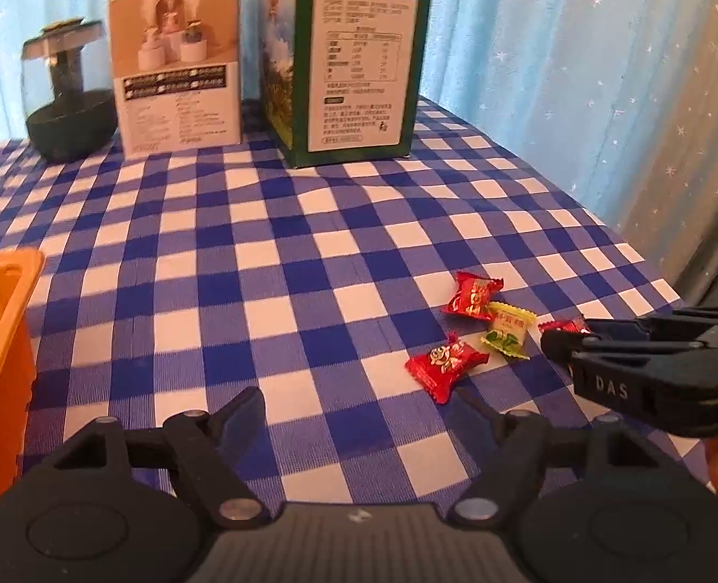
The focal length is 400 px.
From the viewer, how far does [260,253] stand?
0.873 feet

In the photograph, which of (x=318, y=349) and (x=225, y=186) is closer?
(x=318, y=349)

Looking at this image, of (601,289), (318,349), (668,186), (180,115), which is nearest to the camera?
(318,349)

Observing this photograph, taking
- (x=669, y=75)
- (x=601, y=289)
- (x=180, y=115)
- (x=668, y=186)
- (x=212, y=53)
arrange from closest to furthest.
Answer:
(x=601, y=289)
(x=212, y=53)
(x=180, y=115)
(x=669, y=75)
(x=668, y=186)

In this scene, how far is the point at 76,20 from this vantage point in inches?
11.21

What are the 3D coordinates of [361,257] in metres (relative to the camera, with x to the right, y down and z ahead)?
(0.001, -0.023, 0.274)

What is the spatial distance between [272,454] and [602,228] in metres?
0.362

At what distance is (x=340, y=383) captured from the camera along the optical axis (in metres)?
0.203

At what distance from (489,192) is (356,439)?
0.272 m

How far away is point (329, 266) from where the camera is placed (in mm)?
265

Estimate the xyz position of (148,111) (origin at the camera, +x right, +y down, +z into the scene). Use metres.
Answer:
(-0.216, -0.185, 0.342)

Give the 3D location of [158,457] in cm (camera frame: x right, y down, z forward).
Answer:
(-4.8, 3.9, 8.1)

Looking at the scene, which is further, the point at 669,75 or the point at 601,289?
the point at 669,75

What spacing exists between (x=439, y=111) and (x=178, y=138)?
0.365m

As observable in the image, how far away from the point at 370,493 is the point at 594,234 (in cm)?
31.6

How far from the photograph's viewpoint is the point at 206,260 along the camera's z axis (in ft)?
0.842

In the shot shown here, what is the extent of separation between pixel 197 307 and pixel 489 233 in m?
0.224

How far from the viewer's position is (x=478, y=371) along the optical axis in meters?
0.216

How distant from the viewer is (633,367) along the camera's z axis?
0.135 m

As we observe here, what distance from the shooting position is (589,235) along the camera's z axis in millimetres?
331

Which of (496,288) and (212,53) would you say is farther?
(212,53)

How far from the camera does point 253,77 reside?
1.538 feet

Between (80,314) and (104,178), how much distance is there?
19.3cm
